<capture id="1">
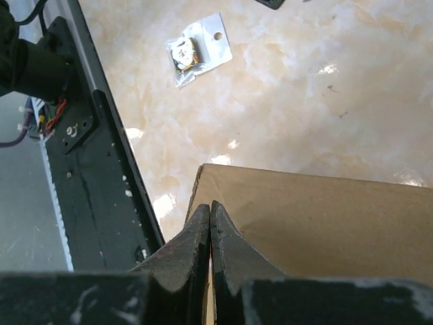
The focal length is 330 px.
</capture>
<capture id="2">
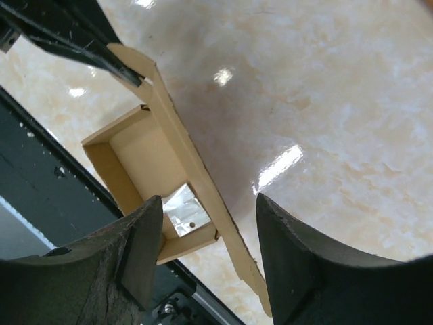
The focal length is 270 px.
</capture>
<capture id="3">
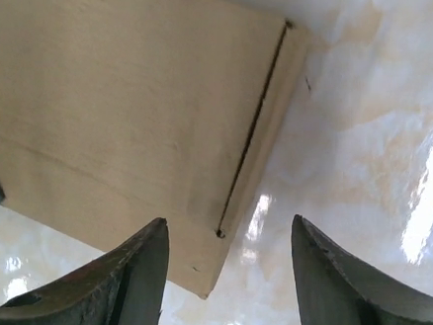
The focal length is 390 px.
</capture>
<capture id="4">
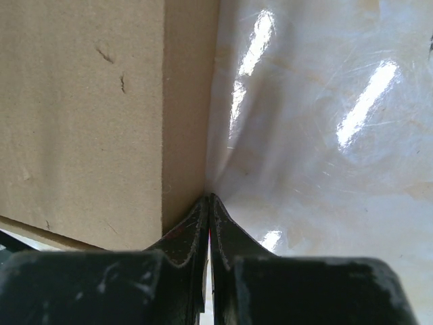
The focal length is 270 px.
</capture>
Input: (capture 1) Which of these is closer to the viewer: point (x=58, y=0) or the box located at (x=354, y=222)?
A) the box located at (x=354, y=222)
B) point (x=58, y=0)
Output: A) the box located at (x=354, y=222)
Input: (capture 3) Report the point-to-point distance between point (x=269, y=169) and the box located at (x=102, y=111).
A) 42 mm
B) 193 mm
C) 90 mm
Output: C) 90 mm
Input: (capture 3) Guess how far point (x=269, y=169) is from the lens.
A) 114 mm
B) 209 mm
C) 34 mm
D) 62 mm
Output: B) 209 mm
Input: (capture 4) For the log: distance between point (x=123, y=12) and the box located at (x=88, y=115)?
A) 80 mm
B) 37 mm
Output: B) 37 mm
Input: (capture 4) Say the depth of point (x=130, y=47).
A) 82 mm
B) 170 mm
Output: A) 82 mm
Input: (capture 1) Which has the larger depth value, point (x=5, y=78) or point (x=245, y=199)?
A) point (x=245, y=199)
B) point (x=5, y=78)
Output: B) point (x=5, y=78)
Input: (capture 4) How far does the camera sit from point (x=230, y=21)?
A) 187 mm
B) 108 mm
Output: B) 108 mm
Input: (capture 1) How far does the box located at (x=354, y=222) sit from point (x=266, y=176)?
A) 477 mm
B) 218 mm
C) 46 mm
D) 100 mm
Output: C) 46 mm
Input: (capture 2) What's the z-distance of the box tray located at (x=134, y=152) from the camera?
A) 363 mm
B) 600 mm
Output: A) 363 mm
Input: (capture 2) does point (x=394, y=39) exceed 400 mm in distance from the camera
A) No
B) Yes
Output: A) No
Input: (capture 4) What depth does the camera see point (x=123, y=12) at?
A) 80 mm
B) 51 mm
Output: A) 80 mm
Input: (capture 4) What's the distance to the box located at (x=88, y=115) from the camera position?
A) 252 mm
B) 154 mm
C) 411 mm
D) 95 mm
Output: D) 95 mm
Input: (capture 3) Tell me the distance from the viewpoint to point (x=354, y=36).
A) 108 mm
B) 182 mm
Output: B) 182 mm
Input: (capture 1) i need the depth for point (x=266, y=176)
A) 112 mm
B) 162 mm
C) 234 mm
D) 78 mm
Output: B) 162 mm
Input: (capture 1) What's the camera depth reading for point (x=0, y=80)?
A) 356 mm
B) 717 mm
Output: A) 356 mm
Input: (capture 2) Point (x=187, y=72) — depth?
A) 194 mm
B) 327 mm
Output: B) 327 mm
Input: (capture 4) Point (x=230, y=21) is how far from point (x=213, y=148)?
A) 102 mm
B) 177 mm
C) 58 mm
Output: C) 58 mm
